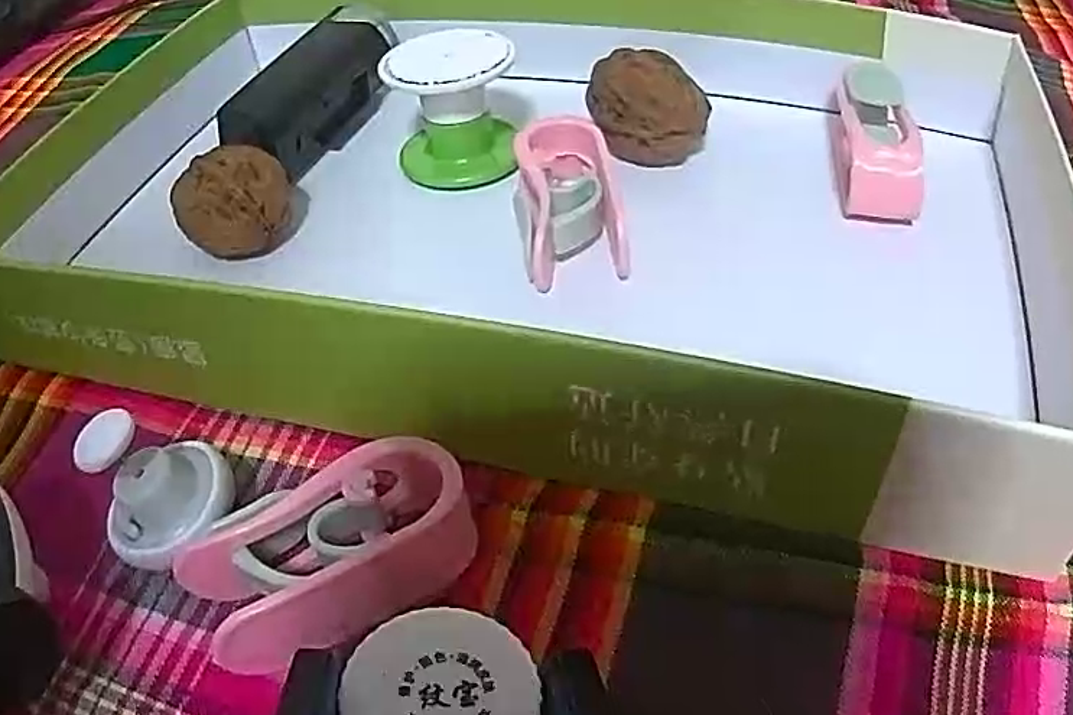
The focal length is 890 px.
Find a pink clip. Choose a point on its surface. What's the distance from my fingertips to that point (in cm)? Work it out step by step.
Where the fingertips would meet: pixel (440, 700), depth ≈ 12.9 cm
Pink clip: pixel (555, 140), depth ≈ 19.8 cm
Forward = object depth − fingertip depth = 19.8 − 12.9 = 6.9 cm
Right of the fingertips ≈ 2.7 cm
Down from the fingertips ≈ -11.0 cm
Straight-line distance = √(forward² + right² + down²) = √(6.9² + 2.7² + (-11.0)²) = 13.3 cm
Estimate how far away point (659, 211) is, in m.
0.200
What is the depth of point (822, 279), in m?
0.177
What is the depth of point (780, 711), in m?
0.122
